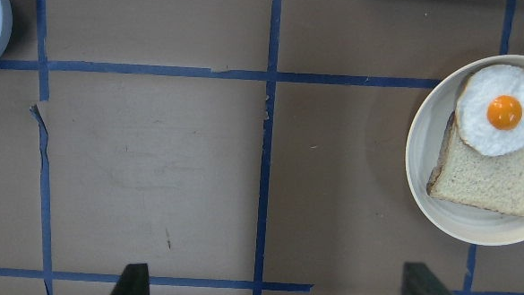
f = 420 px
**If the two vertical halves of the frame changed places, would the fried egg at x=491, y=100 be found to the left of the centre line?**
Yes

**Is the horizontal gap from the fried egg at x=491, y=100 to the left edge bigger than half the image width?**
Yes

